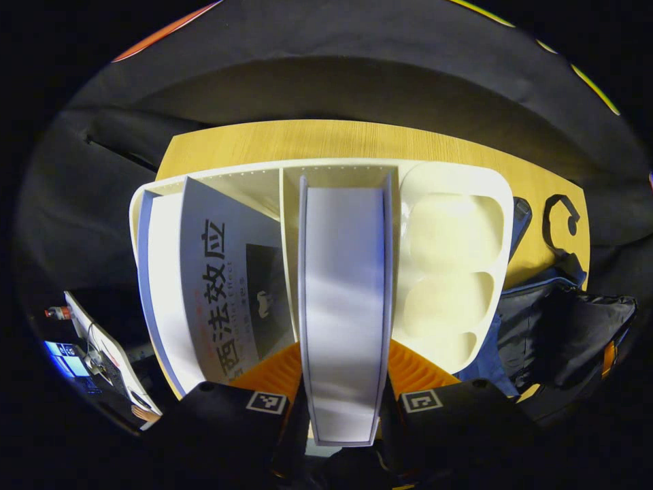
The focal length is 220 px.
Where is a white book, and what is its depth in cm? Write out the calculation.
Position in the image: (344, 240)
Endpoints: (298, 312), (390, 312)
Apparent span = 390 - 298 = 92 px
Real span ~ 4.1 cm
Depth = focal length * real span / apparent span = 220 * 4.1 / 92 = 9.8 cm
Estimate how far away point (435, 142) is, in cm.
29.7
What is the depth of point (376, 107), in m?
0.26
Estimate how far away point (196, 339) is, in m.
0.07
